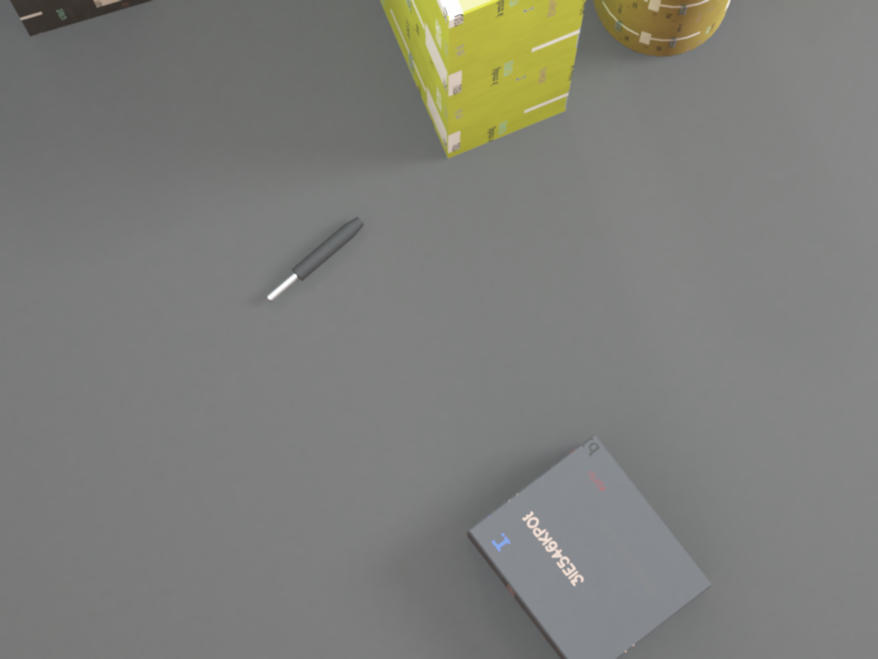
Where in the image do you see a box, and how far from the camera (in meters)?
(588,556), 1.142 meters

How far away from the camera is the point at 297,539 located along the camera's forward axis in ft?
3.846

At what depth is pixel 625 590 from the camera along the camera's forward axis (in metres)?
1.139

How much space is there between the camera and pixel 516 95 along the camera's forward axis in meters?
1.141

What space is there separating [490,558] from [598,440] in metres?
0.073

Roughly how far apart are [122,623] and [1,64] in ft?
0.908

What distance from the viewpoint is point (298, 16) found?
1.217m

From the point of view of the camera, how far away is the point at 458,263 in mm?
1195

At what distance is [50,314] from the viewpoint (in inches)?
46.89

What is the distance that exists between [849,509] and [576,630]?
145 millimetres

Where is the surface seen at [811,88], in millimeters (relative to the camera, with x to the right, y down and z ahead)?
(179, -116, 1210)

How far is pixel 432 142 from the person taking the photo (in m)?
1.206

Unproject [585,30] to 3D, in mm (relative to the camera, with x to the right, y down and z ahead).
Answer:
(71, -145, 1215)

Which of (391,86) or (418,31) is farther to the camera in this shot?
(391,86)

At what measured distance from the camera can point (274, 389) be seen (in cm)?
118.5

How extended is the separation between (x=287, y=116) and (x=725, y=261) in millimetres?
221
